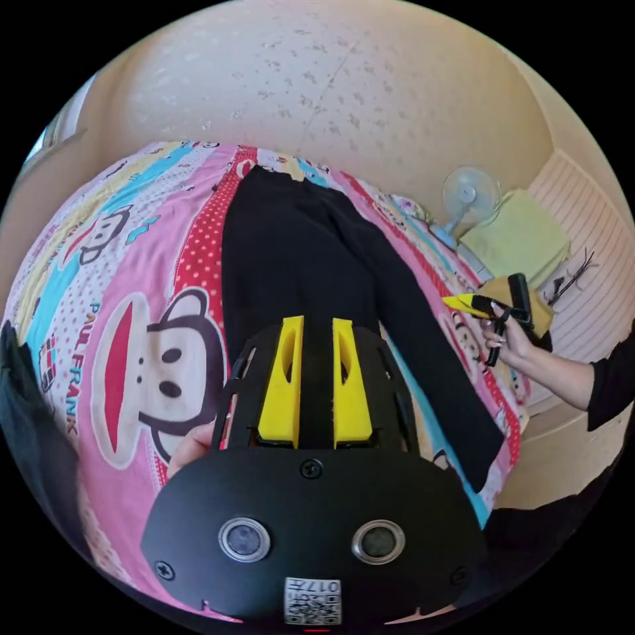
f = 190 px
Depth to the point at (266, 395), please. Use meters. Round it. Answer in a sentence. Seen from the camera, the point at (266, 395) lies at a depth of 0.07 meters.
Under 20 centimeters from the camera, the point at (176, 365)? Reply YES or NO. YES
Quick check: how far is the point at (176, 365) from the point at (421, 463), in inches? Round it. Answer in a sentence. The 3D distance between the point at (176, 365) and the point at (421, 463) comes to 7 inches.
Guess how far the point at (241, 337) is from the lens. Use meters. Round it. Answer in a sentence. Relative to the camera, the point at (241, 337) sits at a depth of 0.18 meters.
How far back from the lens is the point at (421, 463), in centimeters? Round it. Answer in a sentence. The z-distance from the camera to the point at (421, 463) is 5 centimeters.
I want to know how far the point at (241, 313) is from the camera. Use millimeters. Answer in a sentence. Along the camera's viewing axis, the point at (241, 313) is 190 millimeters out.
